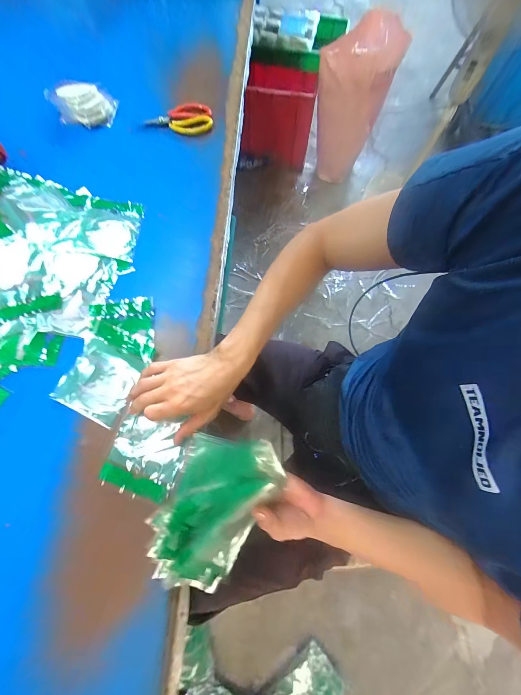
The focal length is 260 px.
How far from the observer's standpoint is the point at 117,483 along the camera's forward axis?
14.04 inches

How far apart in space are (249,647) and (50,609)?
2.673ft

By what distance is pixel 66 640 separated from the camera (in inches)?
16.04

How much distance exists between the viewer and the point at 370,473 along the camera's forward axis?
0.401m

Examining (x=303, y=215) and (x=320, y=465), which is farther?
(x=303, y=215)

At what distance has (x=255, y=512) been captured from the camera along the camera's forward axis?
1.032 feet

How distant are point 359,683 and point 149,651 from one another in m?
0.846

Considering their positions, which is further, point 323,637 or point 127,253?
point 323,637

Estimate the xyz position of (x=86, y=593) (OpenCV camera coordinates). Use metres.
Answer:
(-0.308, 0.434, 0.452)

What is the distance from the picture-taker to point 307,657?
2.664 ft

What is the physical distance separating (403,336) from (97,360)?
462mm

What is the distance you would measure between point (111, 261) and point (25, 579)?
0.543 meters

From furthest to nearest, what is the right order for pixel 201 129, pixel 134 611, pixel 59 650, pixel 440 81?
pixel 440 81, pixel 201 129, pixel 134 611, pixel 59 650

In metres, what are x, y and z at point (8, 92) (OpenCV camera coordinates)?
(-1.211, -1.225, 1.232)

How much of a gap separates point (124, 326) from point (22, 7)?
156.2 cm

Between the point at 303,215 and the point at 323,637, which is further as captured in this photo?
the point at 303,215

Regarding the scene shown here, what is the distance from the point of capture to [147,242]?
50.0 cm

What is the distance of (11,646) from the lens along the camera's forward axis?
1.202ft

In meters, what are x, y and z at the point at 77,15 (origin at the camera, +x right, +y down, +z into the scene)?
(-0.706, -1.281, 0.987)

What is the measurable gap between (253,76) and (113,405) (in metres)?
2.631

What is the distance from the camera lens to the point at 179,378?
13.38 inches

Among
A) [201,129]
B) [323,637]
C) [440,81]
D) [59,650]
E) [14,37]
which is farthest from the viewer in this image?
[440,81]

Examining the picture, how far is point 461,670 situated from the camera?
0.844 meters
